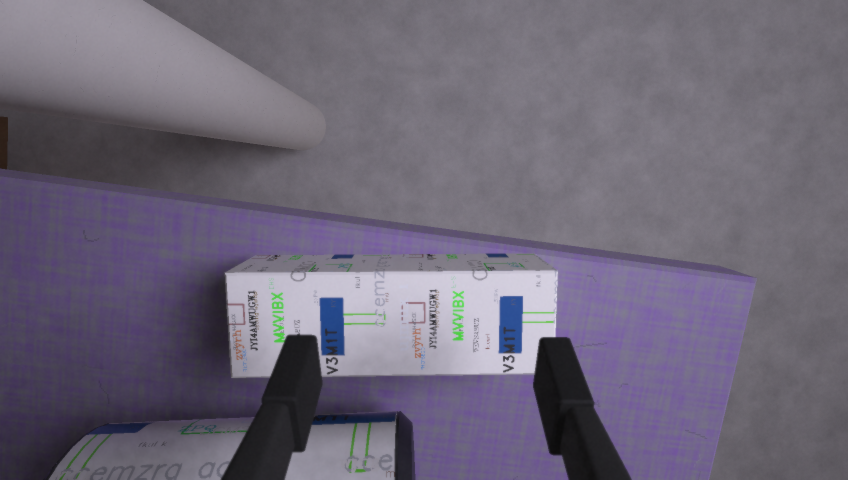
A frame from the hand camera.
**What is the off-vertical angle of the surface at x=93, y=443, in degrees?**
about 4 deg

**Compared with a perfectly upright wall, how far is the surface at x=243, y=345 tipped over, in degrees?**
about 90 deg

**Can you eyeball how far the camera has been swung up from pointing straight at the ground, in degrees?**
about 8 deg

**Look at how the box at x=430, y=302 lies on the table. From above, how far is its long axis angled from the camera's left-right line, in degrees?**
about 0 deg

